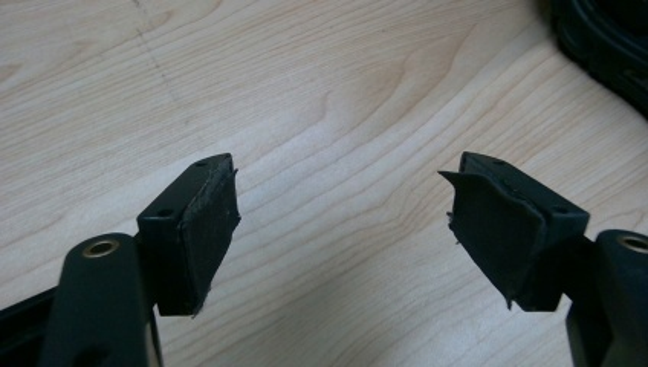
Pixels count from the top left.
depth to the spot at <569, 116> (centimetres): 18.1
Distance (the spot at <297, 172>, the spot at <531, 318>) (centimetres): 11.9
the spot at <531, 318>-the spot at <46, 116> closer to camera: spot at <531, 318>
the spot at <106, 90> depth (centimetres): 17.0
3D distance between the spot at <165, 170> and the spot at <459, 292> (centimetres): 14.2
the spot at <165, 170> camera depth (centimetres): 15.5
